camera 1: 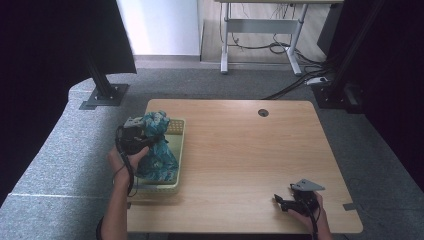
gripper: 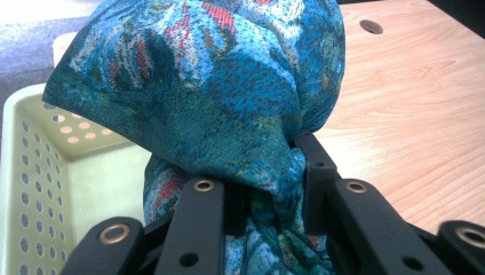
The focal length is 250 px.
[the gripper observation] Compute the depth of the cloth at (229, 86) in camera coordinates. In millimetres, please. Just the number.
71

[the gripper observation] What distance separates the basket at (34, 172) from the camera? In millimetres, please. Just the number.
179

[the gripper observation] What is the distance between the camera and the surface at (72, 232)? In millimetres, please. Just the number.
210

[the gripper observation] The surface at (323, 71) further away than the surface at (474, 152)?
no

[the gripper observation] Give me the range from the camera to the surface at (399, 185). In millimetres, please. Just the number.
291

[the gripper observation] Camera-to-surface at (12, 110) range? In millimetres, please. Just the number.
177

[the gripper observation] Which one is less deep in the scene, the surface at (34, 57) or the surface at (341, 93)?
surface at (341, 93)

